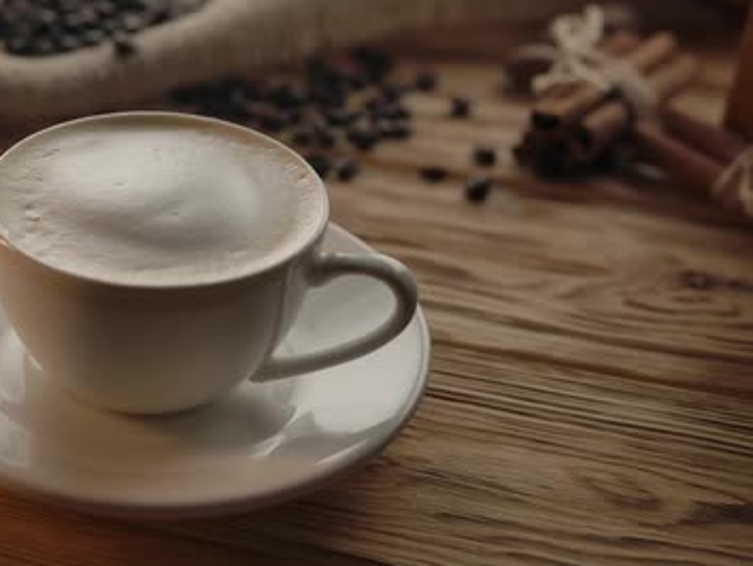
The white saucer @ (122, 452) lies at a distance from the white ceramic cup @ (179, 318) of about 1.8 in.
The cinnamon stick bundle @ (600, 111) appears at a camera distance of 28.7 in.
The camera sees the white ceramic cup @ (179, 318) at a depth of 20.7 in.
